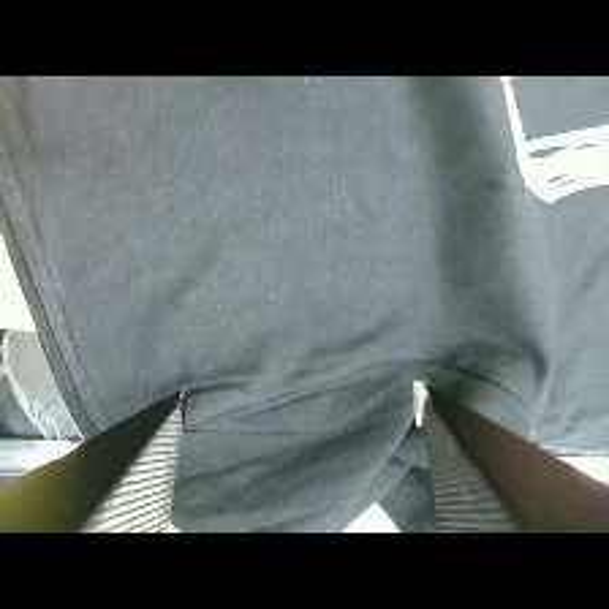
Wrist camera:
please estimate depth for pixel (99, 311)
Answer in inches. around 9.2 in
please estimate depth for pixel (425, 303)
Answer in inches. around 11.1 in
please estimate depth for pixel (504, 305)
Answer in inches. around 11.2 in
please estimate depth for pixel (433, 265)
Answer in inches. around 10.8 in
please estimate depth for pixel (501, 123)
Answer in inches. around 9.8 in
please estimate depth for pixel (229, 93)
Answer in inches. around 8.6 in
